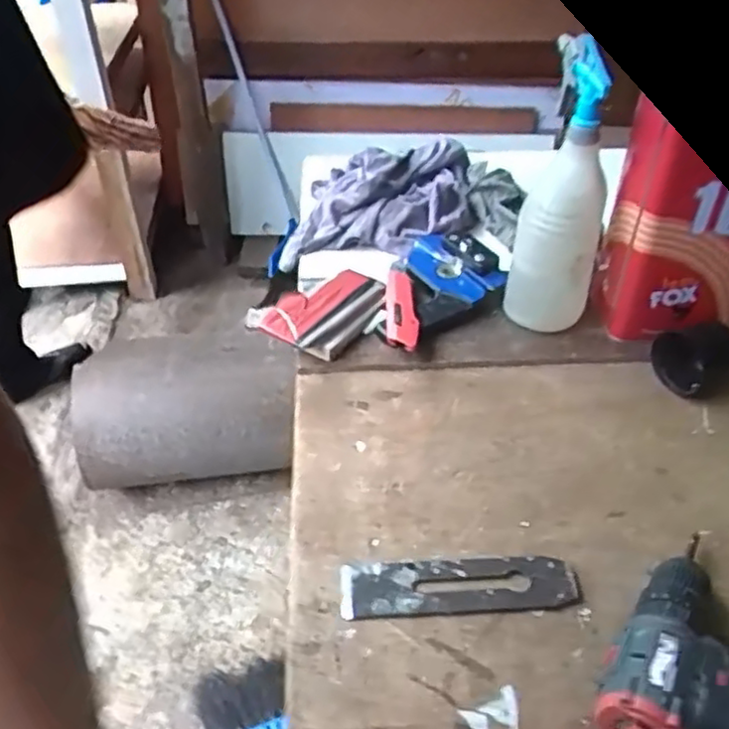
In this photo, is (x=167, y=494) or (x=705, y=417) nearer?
(x=705, y=417)

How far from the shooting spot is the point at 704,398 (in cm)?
69.2

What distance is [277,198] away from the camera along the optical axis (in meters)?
2.501

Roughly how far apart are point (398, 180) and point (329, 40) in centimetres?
161.6

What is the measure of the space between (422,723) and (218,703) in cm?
89.3

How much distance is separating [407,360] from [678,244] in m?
0.289

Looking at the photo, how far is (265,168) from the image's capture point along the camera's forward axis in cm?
250.6

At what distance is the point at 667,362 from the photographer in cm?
71.6

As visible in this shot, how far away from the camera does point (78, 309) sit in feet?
7.595

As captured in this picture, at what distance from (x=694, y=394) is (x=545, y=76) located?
1.956 m

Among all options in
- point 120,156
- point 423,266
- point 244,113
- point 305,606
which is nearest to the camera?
point 305,606

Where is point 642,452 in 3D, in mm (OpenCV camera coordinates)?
(255, 81, 646)

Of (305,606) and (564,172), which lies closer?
(305,606)

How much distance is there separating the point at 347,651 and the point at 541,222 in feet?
1.428

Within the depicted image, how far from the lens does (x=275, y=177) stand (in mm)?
2478

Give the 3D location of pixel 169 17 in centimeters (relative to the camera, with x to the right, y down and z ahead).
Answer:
(-58.2, -103.5, 209.7)

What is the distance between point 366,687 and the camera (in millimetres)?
480

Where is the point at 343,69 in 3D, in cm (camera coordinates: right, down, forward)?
(-7.3, -101.5, 241.6)

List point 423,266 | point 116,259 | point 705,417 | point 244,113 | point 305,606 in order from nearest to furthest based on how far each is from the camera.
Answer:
1. point 305,606
2. point 705,417
3. point 423,266
4. point 116,259
5. point 244,113

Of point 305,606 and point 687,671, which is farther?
point 305,606

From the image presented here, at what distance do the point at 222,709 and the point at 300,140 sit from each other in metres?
1.767

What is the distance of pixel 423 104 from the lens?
2318mm

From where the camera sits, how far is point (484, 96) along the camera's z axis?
2266 millimetres
